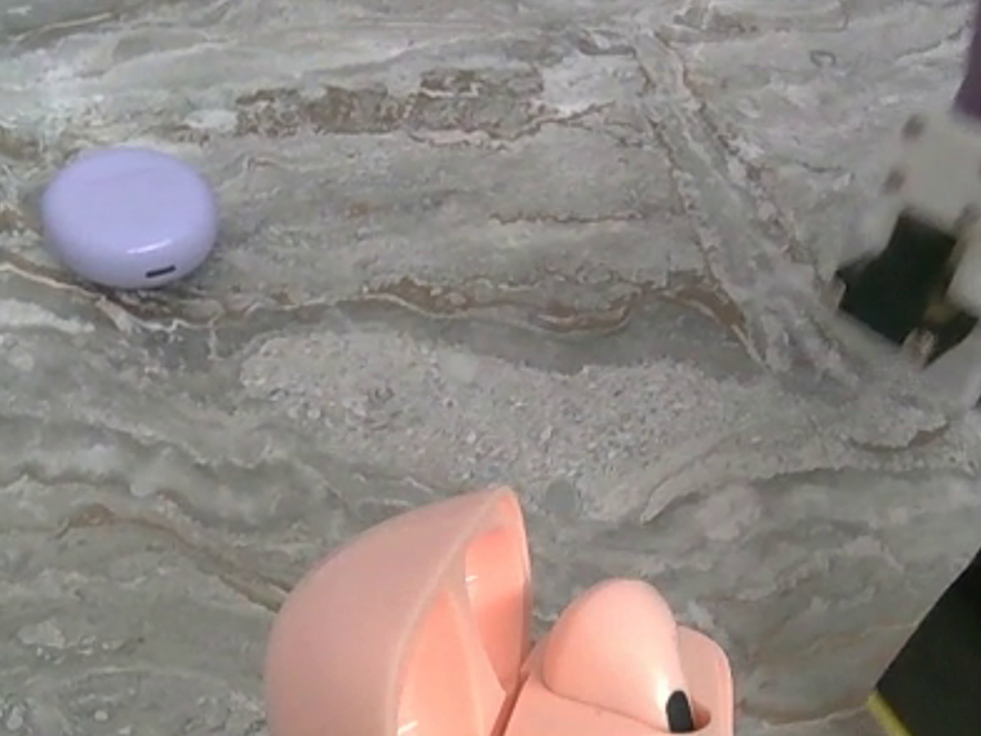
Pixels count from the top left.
Find the seated earbud. Give the pixel, then the depth in cm. (Use none if it's out of view.) <621, 649>, 9 centimetres
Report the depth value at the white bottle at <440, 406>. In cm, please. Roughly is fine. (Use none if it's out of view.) none
For my lab report, what is the width of the shut lilac case at <131, 216>? In cm, please. Roughly is fine. (Use none if it's out of view.) 5 centimetres
Find any lid and give the pixel. (Use none if it's out of view.) <384, 674>
